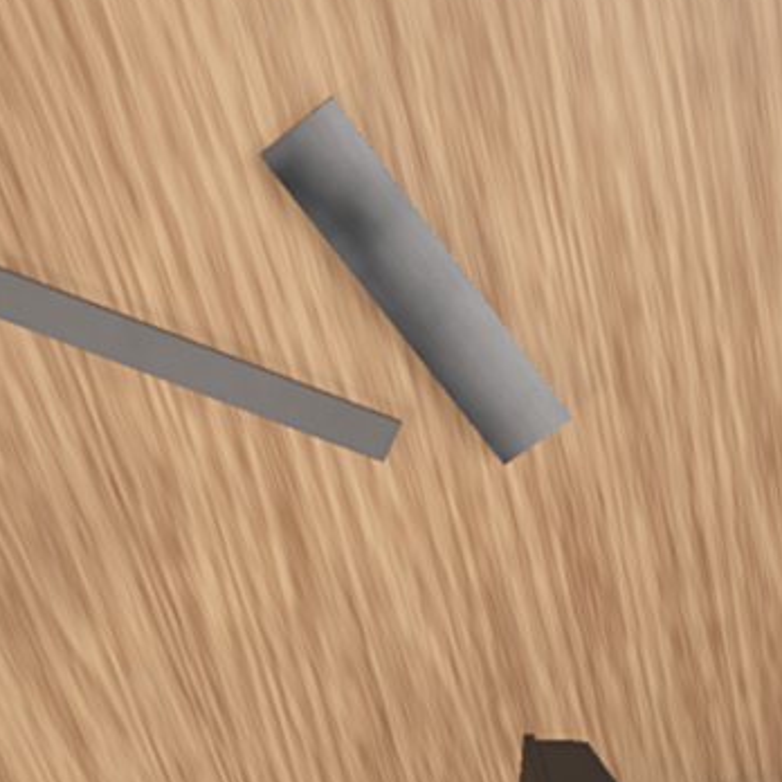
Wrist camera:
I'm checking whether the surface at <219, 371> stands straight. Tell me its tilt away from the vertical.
about 90 degrees
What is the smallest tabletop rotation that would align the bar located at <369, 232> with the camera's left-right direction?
about 54 degrees
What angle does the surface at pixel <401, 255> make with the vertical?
about 90 degrees
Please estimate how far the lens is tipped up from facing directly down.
about 22 degrees
